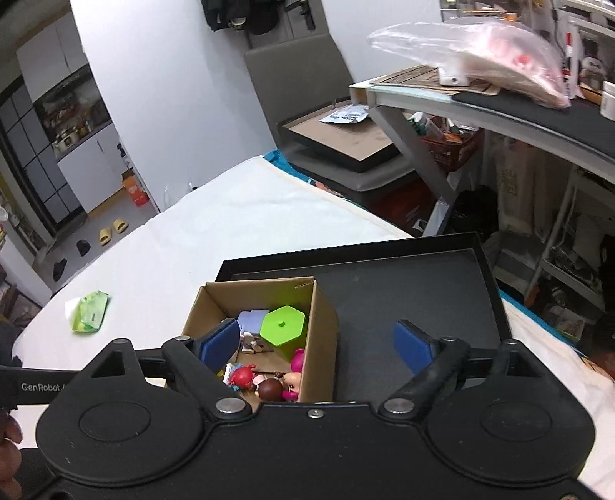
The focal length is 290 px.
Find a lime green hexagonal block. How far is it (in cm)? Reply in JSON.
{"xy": [285, 325], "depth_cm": 31.4}
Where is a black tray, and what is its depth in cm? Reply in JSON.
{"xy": [436, 282], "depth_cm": 36.7}
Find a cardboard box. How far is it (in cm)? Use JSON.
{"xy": [218, 301], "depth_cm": 35.1}
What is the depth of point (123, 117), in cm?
116.8
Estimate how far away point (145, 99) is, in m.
1.189
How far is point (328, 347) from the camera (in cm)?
29.3
